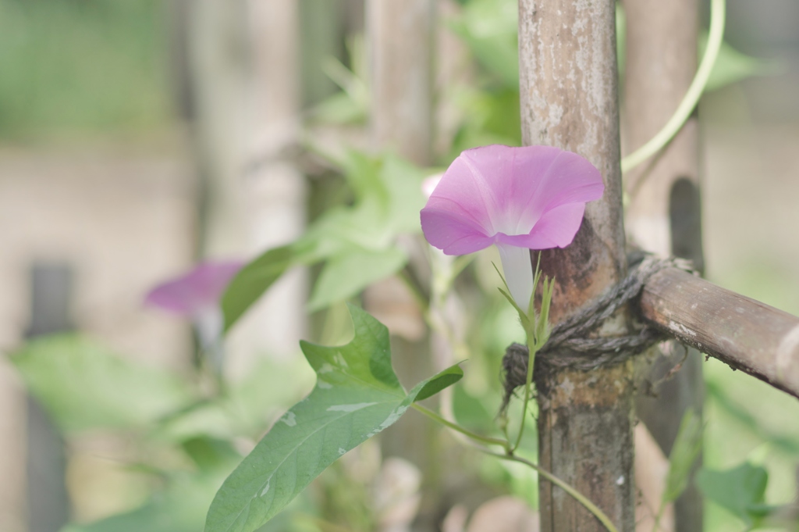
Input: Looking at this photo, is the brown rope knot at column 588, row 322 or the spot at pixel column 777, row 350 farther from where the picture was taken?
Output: The brown rope knot at column 588, row 322
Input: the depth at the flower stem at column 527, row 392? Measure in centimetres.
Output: About 30.7 cm
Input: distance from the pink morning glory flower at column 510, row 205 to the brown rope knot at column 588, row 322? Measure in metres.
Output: About 0.043 m
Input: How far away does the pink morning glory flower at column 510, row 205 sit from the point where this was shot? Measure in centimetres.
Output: About 30.1 cm
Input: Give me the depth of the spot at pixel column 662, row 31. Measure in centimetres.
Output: About 40.7 cm
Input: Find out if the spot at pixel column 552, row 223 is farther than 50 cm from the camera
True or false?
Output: False
